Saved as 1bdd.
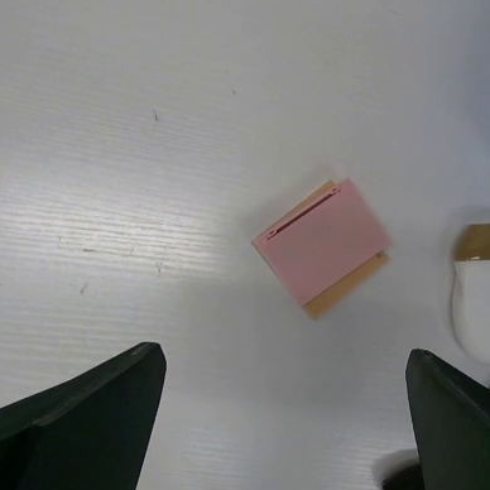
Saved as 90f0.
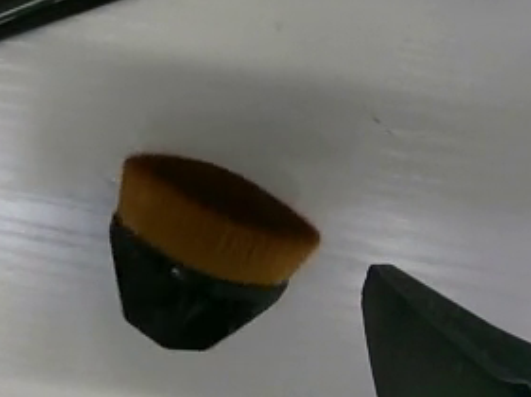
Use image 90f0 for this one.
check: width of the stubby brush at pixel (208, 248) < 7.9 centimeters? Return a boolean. True
